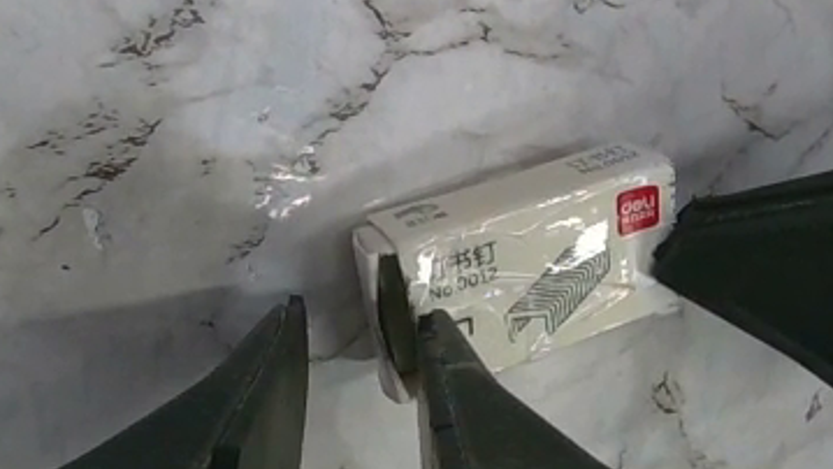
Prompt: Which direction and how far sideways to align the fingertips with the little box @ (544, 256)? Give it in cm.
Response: 3.3cm right.

